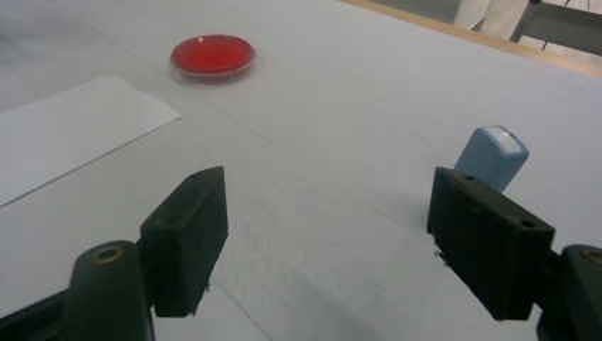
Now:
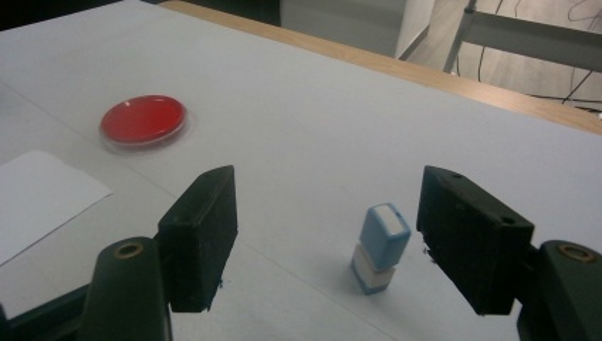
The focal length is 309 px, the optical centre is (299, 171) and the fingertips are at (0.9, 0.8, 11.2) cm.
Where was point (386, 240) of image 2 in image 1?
[500, 159]
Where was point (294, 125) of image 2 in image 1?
[364, 75]
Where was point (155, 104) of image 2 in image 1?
[226, 42]
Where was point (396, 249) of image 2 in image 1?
[510, 169]
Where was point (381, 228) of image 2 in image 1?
[493, 147]
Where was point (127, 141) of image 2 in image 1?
[196, 71]
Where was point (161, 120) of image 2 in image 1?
[230, 56]
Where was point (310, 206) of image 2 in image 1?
[384, 147]
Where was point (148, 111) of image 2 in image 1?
[219, 47]
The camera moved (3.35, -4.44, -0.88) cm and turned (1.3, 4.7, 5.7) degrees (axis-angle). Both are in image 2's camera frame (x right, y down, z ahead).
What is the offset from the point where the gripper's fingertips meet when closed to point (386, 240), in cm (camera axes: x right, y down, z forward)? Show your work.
Match in image 1: (500, 159)
Lens distortion: small
Without the rotation = (500, 159) rotated by (-1.3, -4.7, -5.7) degrees = (464, 149)
Disparity in y = 149 - 240 = -91 px
Pixels from centre = 149 - 171 = -22 px
Depth = (focal length * move down - pixels from centre * move ahead) / disparity = (309 * (-4.44) - (-22) * (-0.88)) / (-91) = (-1371.96 - 19.36) / (-91) = -1391.32 / (-91) = 15.3 cm
Right of the camera = (x - centre x) * depth / focal length = (386 - 299) * 15.3 / 309 = 4.3 cm
Down from the camera = (y - centre y) * depth / focal length = (240 - 171) * 15.3 / 309 = 3.4 cm
Offset = (right, down, depth) - fingertips = (4.3, 3.4, 15.3) - (0.9, 0.8, 11.2) = (3.4, 2.6, 4.1) cm
Between the fingers? no
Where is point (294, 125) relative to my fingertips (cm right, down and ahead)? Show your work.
Match in image 1: (364, 75)
Lens distortion: small
Without the rotation = (364, 75) rotated by (-1.3, -4.7, -5.7) degrees = (328, 79)
Disparity in y = 79 - 125 = -46 px
Pixels from centre = 79 - 171 = -92 px
Depth = (focal length * move down - pixels from centre * move ahead) / disparity = (309 * (-4.44) - (-92) * (-0.88)) / (-46) = (-1371.96 - 80.96) / (-46) = -1452.92 / (-46) = 31.6 cm
Right of the camera = (x - centre x) * depth / focal length = (294 - 299) * 31.6 / 309 = -0.5 cm
Down from the camera = (y - centre y) * depth / focal length = (125 - 171) * 31.6 / 309 = -4.7 cm
Offset = (right, down, depth) - fingertips = (-0.5, -4.7, 31.6) - (0.9, 0.8, 11.2) = (-1.4, -5.5, 20.4) cm
Between the fingers? no
